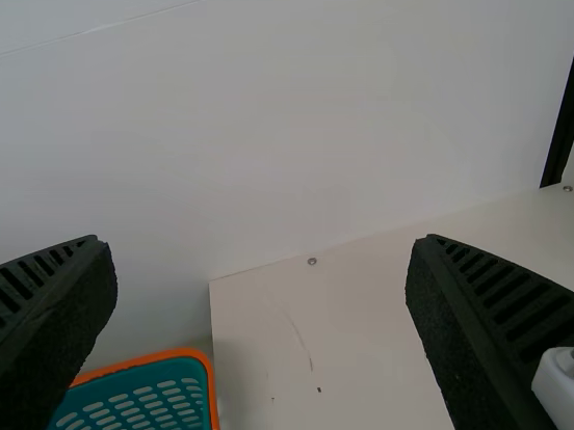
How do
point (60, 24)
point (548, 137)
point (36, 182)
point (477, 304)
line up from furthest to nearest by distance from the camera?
point (548, 137) → point (36, 182) → point (60, 24) → point (477, 304)

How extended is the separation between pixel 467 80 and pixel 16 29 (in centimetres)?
51.3

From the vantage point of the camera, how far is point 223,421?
0.483 metres

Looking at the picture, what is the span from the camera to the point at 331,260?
63.2 cm

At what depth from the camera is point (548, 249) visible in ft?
1.869

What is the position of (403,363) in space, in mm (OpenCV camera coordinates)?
(143, 181, 493)

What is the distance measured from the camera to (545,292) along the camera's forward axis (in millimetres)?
83

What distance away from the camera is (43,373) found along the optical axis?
0.080 metres

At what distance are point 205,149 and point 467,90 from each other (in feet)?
1.147

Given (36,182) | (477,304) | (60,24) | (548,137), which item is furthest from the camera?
(548,137)

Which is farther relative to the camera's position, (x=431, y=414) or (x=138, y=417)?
(x=138, y=417)

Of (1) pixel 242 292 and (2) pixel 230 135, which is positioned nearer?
(2) pixel 230 135

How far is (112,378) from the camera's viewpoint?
51.0 centimetres

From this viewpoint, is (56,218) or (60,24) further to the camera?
(56,218)

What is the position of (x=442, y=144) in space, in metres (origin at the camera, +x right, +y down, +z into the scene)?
(0.221, -0.100, 0.573)

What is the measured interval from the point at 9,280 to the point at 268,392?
457mm

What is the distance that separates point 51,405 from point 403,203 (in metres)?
0.593

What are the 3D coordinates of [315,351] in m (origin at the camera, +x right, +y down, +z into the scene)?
(0.037, 0.177, 0.527)

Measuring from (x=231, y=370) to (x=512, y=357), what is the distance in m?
0.504

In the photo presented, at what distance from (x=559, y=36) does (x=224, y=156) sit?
0.453 meters

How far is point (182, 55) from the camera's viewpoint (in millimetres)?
434

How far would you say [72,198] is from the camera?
1.691ft

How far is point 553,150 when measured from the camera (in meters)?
0.617
